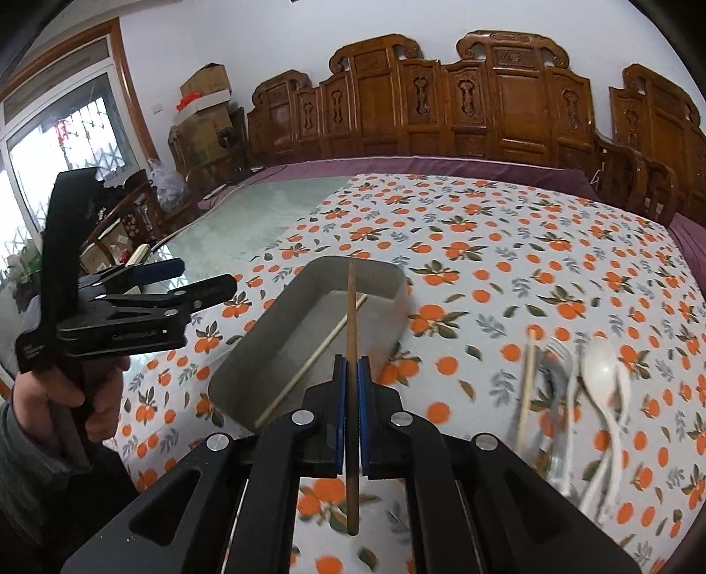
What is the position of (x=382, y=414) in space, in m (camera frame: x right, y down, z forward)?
(0.010, 0.039, 0.084)

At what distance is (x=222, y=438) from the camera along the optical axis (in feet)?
0.22

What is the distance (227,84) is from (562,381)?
248.5cm

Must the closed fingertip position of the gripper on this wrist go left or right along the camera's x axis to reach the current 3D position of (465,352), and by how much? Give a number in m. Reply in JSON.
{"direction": "right", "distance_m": 0.110}

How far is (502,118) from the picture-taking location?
2.776 ft

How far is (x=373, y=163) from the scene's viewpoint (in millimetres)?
1149

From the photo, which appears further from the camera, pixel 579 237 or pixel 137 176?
pixel 137 176

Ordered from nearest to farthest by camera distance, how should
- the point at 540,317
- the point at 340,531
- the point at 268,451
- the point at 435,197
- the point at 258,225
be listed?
the point at 268,451 < the point at 340,531 < the point at 540,317 < the point at 435,197 < the point at 258,225

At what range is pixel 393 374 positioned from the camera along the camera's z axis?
0.25 meters

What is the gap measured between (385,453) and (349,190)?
0.63 m

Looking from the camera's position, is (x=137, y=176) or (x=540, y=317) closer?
(x=540, y=317)

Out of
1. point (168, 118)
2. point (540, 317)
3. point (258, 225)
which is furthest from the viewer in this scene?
point (168, 118)

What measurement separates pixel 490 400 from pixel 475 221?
31.4 centimetres

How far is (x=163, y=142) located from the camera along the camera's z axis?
1517 millimetres

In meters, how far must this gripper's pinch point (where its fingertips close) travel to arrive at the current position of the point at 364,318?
0.18

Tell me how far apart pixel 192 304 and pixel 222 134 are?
1.86 meters

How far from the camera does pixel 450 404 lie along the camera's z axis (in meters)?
0.21

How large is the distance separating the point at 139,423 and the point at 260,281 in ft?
0.95

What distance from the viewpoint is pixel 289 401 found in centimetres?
24.7

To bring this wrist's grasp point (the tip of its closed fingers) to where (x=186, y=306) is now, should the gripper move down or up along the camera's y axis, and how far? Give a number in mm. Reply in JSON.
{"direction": "up", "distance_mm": 32}

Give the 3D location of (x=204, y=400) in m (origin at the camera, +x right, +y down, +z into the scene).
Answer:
(-0.170, 0.118, 0.266)

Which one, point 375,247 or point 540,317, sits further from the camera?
point 375,247

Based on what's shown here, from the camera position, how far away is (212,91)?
1.41 metres

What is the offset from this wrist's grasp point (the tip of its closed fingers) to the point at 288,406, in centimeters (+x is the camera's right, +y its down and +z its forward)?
(-6.2, 6.8, 11.3)

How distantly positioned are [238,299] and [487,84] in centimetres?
127.4

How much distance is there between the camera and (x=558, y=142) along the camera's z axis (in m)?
0.74

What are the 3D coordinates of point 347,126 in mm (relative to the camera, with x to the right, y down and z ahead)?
(-21, -935, 1273)
